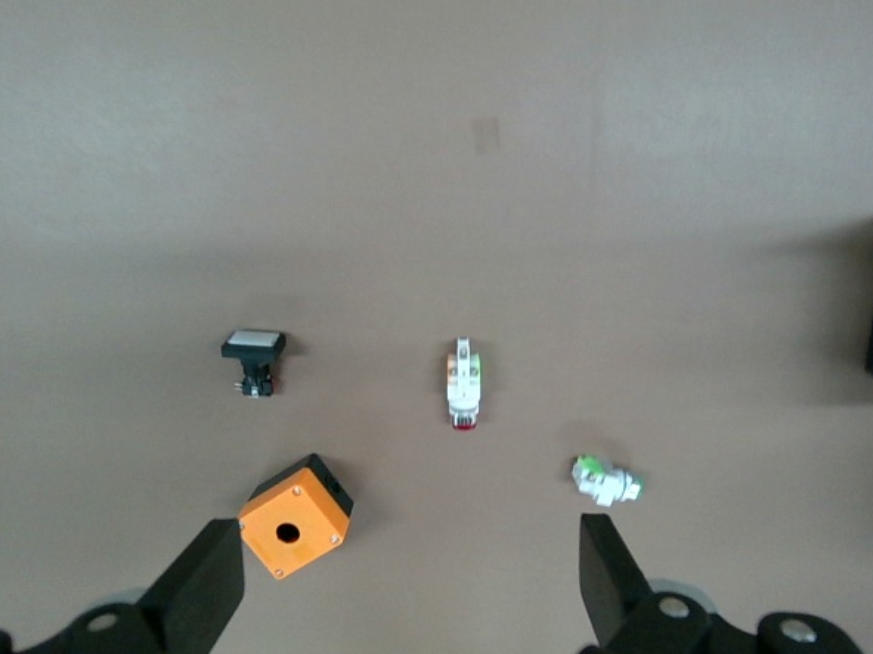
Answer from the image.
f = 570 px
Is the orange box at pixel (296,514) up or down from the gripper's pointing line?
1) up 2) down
2
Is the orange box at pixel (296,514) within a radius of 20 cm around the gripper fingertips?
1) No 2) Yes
1
